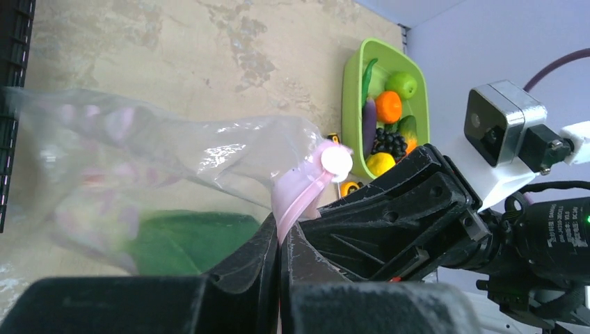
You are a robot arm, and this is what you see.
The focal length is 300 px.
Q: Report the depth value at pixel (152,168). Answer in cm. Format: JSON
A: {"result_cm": 46.6}
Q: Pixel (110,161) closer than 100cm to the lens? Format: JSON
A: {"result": true}
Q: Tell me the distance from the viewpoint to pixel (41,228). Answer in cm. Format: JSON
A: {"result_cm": 37.8}
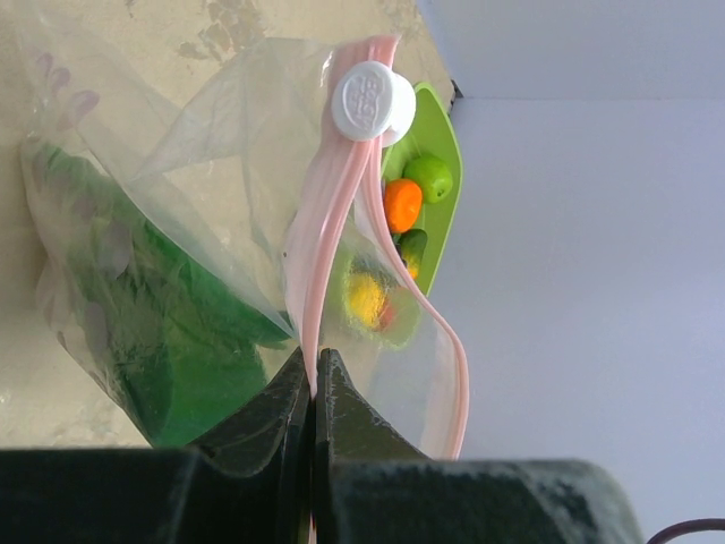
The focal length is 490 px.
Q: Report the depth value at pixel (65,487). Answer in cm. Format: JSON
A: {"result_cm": 3.0}
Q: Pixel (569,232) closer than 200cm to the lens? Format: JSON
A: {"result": true}
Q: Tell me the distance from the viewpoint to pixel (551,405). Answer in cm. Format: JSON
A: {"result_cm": 81.0}
